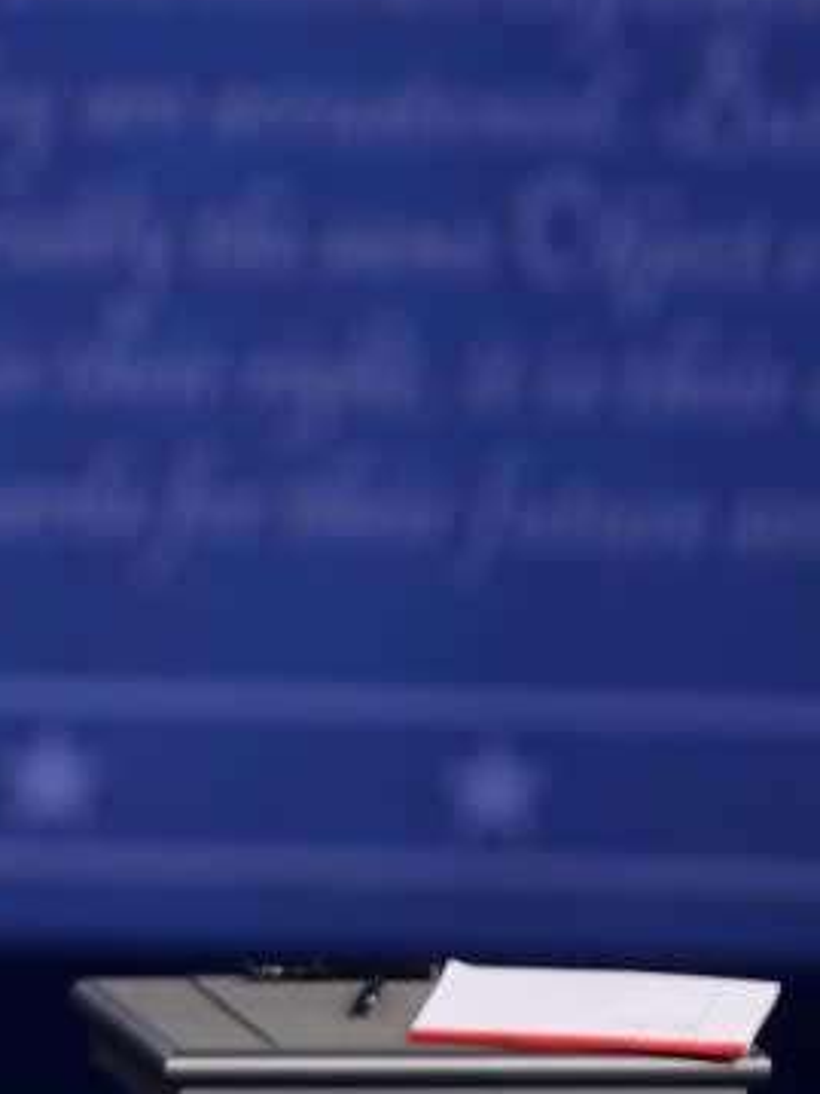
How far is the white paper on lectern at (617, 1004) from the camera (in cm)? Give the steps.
Edges: (422, 1001), (766, 1020)
True size ≈ 24.5 cm
Size in pixels = √((766 - 422)² + (1020 - 1001)²) = 345 px
Focal length ≈ 29470 px
Depth = focal length × true size / size in pixels = 29470 × 24.5 / 345 = 2092.8 cm
